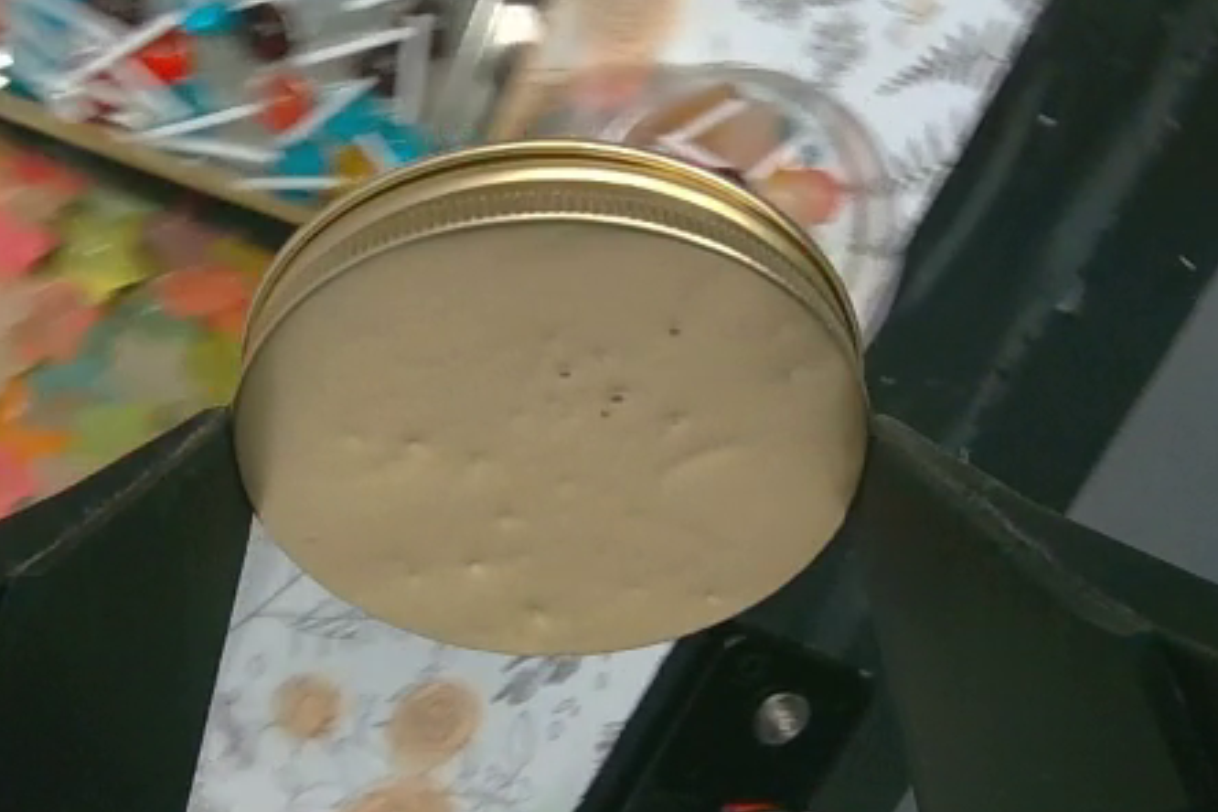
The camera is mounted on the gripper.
Prompt: width of the round gold tin (inches)? Leave out the unit.
Response: 3.0

Prompt: Guess how far the round gold tin is from the lens. Give it in inches. Leave out the unit.
Response: 5.1

